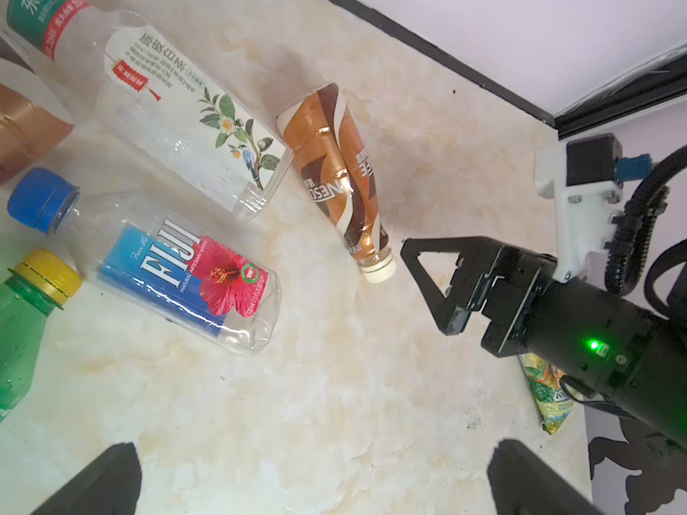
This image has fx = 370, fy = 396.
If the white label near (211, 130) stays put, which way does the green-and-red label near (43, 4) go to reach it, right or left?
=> right
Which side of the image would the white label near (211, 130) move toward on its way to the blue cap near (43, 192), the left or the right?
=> left
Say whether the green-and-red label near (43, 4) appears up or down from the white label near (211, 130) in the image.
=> up
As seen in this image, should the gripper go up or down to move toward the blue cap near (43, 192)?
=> up
